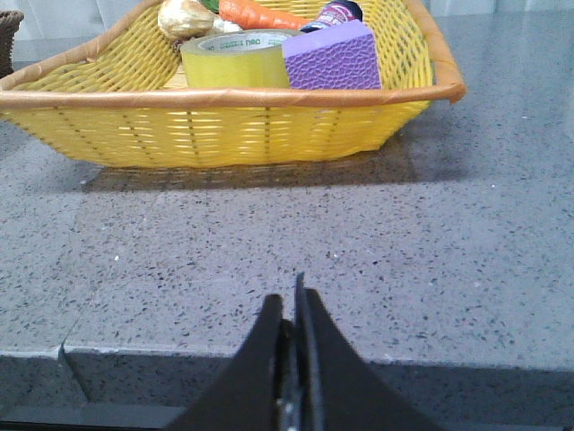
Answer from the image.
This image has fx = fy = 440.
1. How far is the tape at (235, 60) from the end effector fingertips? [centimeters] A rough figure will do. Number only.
27
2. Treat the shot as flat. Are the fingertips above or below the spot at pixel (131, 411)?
above
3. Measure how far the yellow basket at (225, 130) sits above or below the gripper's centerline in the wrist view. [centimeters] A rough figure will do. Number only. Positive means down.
-2
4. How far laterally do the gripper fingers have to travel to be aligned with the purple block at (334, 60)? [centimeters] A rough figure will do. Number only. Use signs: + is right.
+3
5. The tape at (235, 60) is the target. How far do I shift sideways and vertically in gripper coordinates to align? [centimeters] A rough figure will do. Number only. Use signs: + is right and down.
(-4, -6)
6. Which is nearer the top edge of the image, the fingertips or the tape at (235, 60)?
the tape at (235, 60)
